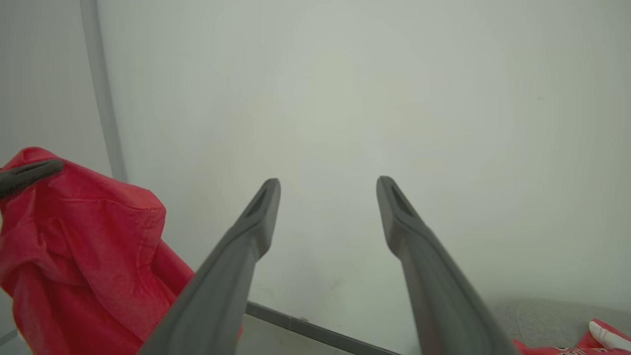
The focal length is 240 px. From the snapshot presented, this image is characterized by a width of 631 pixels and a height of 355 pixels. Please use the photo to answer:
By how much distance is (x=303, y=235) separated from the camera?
1.521 feet

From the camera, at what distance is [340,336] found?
489mm

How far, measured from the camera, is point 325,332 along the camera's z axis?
0.494m

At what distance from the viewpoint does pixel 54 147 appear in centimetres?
52.3

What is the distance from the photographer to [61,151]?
52.1 cm

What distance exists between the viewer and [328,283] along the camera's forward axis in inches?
18.67

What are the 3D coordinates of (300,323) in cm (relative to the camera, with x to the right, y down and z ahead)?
(-3.2, 26.1, 50.2)

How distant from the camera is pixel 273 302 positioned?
1.650 ft

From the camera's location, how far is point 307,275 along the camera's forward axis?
47.8cm

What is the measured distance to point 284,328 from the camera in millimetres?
517
